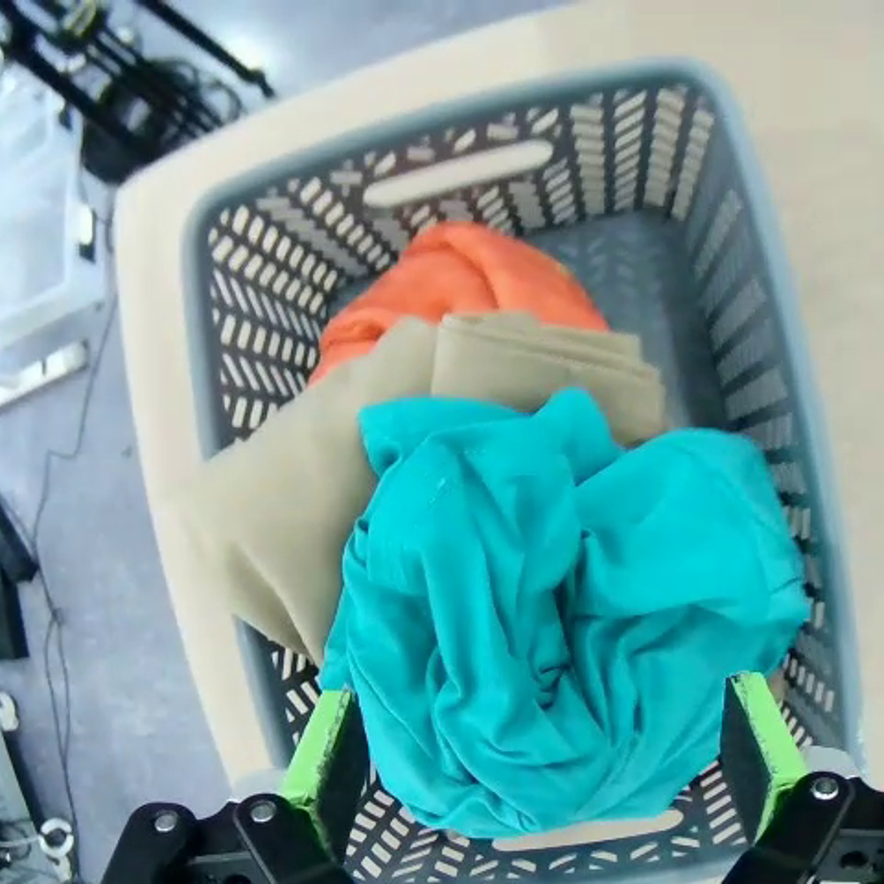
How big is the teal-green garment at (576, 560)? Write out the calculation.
Actual size ~ 13.4 cm
Opposite edges: (536, 831), (599, 408)
Apparent size = sqrt((599 - 536)**2 + (831 - 408)**2) = 428 px
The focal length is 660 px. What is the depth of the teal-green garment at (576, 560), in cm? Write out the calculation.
Depth = focal length * actual size / apparent size = 660 * 13.4 / 428 = 20.7 cm
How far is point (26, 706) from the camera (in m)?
1.39
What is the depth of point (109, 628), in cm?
134.7
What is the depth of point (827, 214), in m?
0.32
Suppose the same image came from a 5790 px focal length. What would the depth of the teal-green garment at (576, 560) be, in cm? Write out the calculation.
Depth = focal length * actual size / apparent size = 5790 * 13.4 / 428 = 181.3 cm
